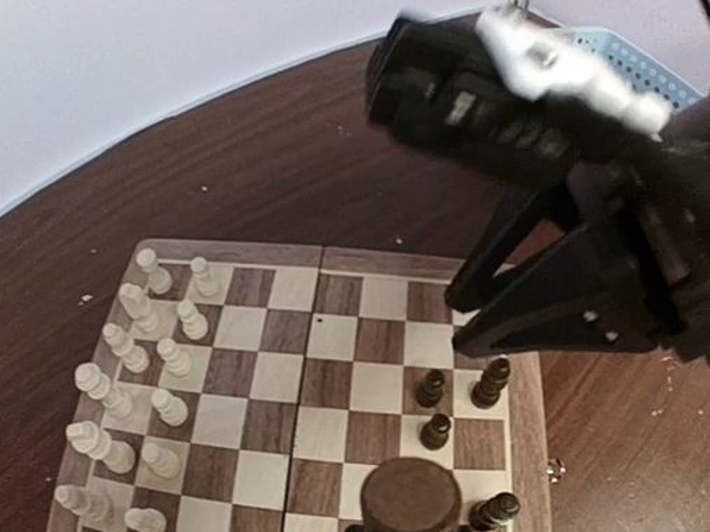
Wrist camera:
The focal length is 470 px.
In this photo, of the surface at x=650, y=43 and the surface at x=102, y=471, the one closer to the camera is the surface at x=102, y=471.
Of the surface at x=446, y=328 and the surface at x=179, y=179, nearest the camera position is the surface at x=446, y=328.
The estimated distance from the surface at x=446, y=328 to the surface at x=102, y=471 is 23 centimetres.
